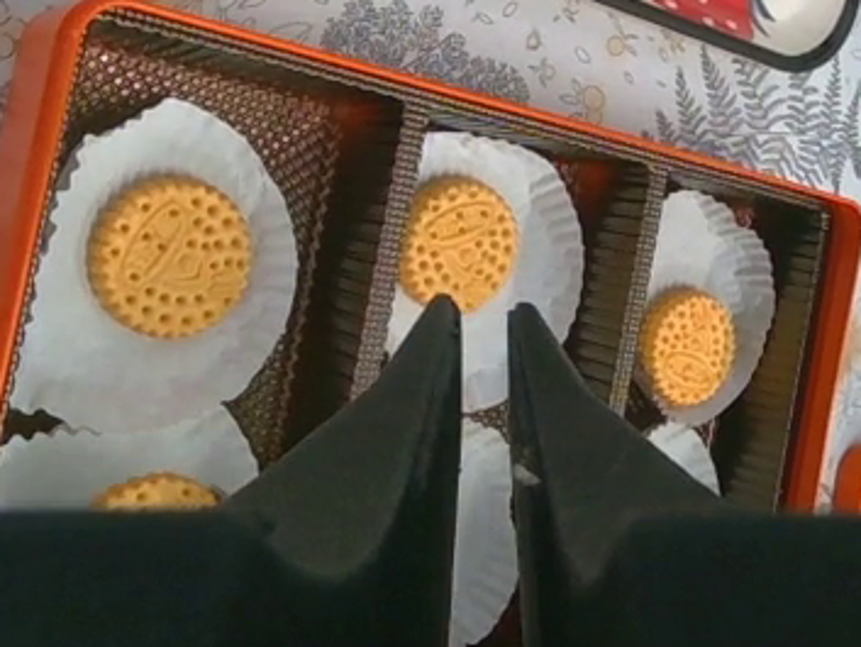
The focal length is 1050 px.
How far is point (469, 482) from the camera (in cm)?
38.2
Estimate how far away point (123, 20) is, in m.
0.27
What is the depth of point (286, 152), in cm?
34.1
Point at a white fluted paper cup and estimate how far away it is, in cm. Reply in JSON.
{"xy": [120, 379], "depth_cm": 31.1}
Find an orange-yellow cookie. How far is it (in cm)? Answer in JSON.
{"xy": [171, 245], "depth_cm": 31.3}
